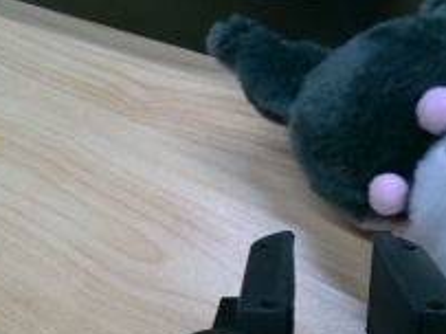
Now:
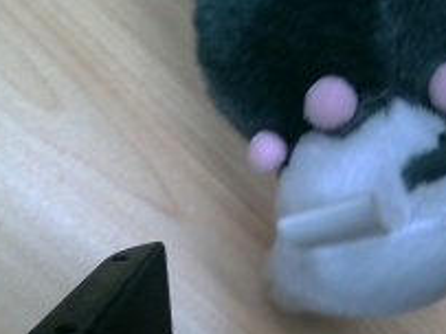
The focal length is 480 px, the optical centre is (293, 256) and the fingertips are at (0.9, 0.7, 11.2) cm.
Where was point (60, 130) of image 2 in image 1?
[164, 276]
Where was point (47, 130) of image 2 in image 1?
[151, 279]
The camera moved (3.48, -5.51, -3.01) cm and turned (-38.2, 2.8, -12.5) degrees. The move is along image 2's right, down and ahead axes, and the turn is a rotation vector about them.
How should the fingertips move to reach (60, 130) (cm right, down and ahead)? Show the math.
Match in image 1: (164, 276)
Lens distortion: small
Corrected for the turn = (164, 276) rotated by (38.2, -2.8, 12.5) degrees = (141, -135)
Disparity in y = -135 − 130 = -265 px
Pixels from centre = -135 − 256 = -391 px
Depth = (focal length × move down − pixels from centre × move ahead) ÷ disparity = (480 × (-5.51) − (-391) × (-3.01)) ÷ (-265) = (-2644.8 − 1176.91) ÷ (-265) = -3821.71 ÷ (-265) = 14.4 cm
Right of the camera = (x − centre x) × depth ÷ focal length = (60 − 293) × 14.4 ÷ 480 = -7.0 cm
Down from the camera = (y − centre y) × depth ÷ focal length = (130 − 256) × 14.4 ÷ 480 = -3.8 cm
From the fingertips = (right, down, depth) − fingertips = (-7.0, -3.8, 14.4) − (0.9, 0.7, 11.2) = (-7.9, -4.5, 3.2) cm
Between the fingers? no
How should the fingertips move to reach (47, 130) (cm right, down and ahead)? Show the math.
Match in image 1: (151, 279)
Lens distortion: small
Corrected for the turn = (151, 279) rotated by (38.2, -2.8, 12.5) degrees = (124, -135)
Disparity in y = -135 − 130 = -265 px
Pixels from centre = -135 − 256 = -391 px
Depth = (focal length × move down − pixels from centre × move ahead) ÷ disparity = (480 × (-5.51) − (-391) × (-3.01)) ÷ (-265) = (-2644.8 − 1176.91) ÷ (-265) = -3821.71 ÷ (-265) = 14.4 cm
Right of the camera = (x − centre x) × depth ÷ focal length = (47 − 293) × 14.4 ÷ 480 = -7.4 cm
Down from the camera = (y − centre y) × depth ÷ focal length = (130 − 256) × 14.4 ÷ 480 = -3.8 cm
From the fingertips = (right, down, depth) − fingertips = (-7.4, -3.8, 14.4) − (0.9, 0.7, 11.2) = (-8.3, -4.5, 3.2) cm
Between the fingers? no
